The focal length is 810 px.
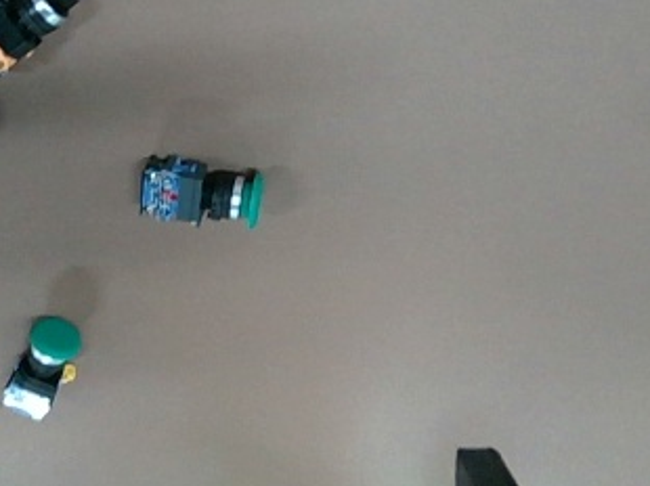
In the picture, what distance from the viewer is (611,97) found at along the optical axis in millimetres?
527

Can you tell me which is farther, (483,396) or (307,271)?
(483,396)

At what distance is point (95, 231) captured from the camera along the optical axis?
56.8cm

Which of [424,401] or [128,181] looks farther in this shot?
[424,401]

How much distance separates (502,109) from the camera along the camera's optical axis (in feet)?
1.737

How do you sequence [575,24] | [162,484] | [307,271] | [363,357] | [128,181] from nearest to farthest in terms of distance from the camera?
[575,24]
[128,181]
[307,271]
[363,357]
[162,484]

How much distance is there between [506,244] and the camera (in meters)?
0.581

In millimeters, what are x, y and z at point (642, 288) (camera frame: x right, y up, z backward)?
(227, -31, -603)

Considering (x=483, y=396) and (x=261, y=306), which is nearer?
(x=261, y=306)

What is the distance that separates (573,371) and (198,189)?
322 mm

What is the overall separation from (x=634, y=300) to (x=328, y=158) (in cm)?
25.1

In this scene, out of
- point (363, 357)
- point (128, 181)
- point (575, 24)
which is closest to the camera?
point (575, 24)

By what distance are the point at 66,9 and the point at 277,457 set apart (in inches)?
15.58

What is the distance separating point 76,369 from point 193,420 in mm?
102

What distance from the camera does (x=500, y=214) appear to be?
56.9cm

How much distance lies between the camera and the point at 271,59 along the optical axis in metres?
0.508

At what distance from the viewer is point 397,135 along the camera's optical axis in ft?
1.762

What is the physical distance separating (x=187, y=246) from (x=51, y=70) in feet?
0.507

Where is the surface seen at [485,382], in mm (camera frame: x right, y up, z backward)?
(122, -106, -644)

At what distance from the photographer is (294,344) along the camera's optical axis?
62.3 cm

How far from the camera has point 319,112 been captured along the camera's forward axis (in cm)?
52.7

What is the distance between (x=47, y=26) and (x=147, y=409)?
1.056ft

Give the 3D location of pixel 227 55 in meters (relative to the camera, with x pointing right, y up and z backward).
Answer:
(-0.062, 0.119, -0.505)
